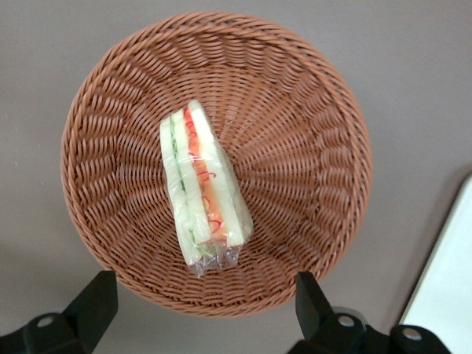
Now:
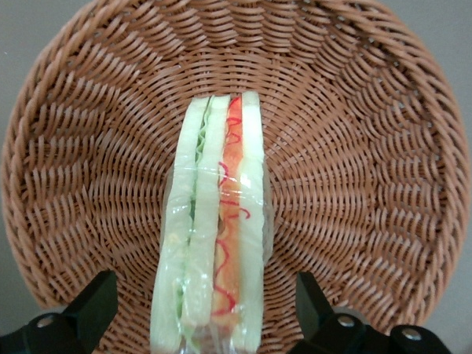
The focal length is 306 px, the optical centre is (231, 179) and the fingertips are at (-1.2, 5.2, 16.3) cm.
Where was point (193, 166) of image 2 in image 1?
[175, 162]
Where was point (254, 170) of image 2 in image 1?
[209, 148]
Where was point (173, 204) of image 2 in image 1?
[171, 187]
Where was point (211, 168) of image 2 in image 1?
[185, 158]
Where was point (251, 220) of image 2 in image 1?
[217, 177]
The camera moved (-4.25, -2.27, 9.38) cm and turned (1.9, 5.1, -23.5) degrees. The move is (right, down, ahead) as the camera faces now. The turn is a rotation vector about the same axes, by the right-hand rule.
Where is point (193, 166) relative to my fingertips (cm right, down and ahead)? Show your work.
Match in image 1: (175, 162)
Lens distortion: small
Without the rotation = (175, 162) rotated by (-1.9, -5.1, 23.5) degrees = (157, 145)
Shift in x = 157 - 193 = -36 px
Pixels from centre = 157 - 231 = -74 px
Depth = (focal length × move right - pixels from centre × move ahead) / shift = (306 × (-4.25) - (-74) × 9.38) / (-36) = (-1300.5 - (-694.12)) / (-36) = -606.38 / (-36) = 16.8 cm
Right of the camera = (x - centre x) × depth / focal length = (193 - 231) × 16.8 / 306 = -2.1 cm
Down from the camera = (y - centre y) × depth / focal length = (166 - 179) × 16.8 / 306 = -0.7 cm
From the fingertips = (right, down, depth) - fingertips = (-2.1, -0.7, 16.8) - (-1.2, 5.2, 16.3) = (-0.9, -5.9, 0.5) cm
Would the fingertips close on that exact spot? no
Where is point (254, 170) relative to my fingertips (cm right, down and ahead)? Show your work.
Match in image 1: (209, 148)
Lens distortion: small
Without the rotation = (209, 148) rotated by (-1.9, -5.1, 23.5) degrees = (195, 146)
Shift in x = 195 - 254 = -59 px
Pixels from centre = 195 - 231 = -36 px
Depth = (focal length × move right - pixels from centre × move ahead) / shift = (306 × (-4.25) - (-36) × 9.38) / (-59) = (-1300.5 - (-337.68)) / (-59) = -962.82 / (-59) = 16.3 cm
Right of the camera = (x - centre x) × depth / focal length = (254 - 231) × 16.3 / 306 = 1.2 cm
Down from the camera = (y - centre y) × depth / focal length = (170 - 179) × 16.3 / 306 = -0.5 cm
From the fingertips = (right, down, depth) - fingertips = (1.2, -0.5, 16.3) - (-1.2, 5.2, 16.3) = (2.4, -5.7, 0.0) cm
Would the fingertips close on that exact spot? no
